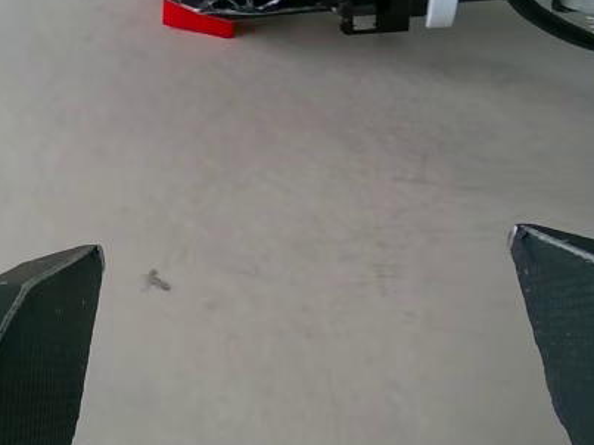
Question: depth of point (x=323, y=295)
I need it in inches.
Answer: 7.3 in

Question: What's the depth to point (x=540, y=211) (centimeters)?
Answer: 21.2 cm

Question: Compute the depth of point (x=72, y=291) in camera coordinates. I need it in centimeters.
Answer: 8.5 cm

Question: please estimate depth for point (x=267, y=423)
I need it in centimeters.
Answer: 15.5 cm

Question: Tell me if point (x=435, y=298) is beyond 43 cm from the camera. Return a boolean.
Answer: false

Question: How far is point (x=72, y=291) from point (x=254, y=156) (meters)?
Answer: 0.143 m

